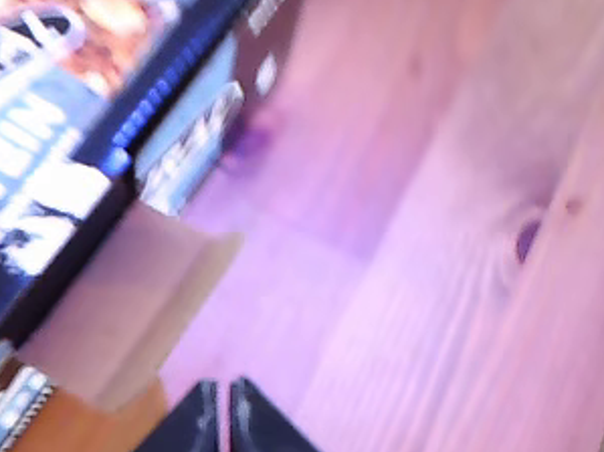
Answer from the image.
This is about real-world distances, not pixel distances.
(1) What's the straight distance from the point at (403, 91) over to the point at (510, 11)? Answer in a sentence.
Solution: Measured in 3D, the distance from the point at (403, 91) to the point at (510, 11) is 5.5 cm.
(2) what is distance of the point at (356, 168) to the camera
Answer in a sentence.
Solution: The distance between the lens and the point at (356, 168) is 31.6 cm.
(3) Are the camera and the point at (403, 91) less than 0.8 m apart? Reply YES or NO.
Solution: YES
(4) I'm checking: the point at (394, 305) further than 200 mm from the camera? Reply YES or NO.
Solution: YES
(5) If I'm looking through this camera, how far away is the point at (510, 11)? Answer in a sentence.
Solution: The depth of the point at (510, 11) is 34.8 cm.
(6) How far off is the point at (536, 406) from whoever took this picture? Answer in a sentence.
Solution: The camera is separated from the point at (536, 406) by 29.4 cm.
